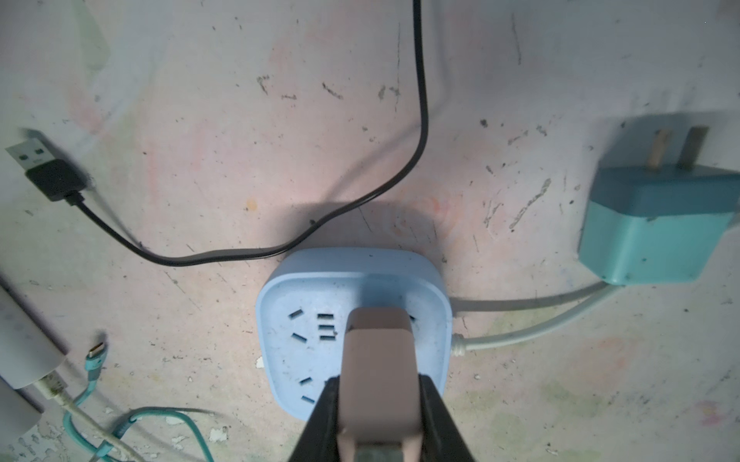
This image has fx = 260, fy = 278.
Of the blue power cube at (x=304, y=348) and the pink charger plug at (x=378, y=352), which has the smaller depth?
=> pink charger plug
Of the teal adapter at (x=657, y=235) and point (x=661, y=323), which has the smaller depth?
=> teal adapter at (x=657, y=235)
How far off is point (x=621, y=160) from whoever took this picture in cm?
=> 12.0
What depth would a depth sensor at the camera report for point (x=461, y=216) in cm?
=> 13.3
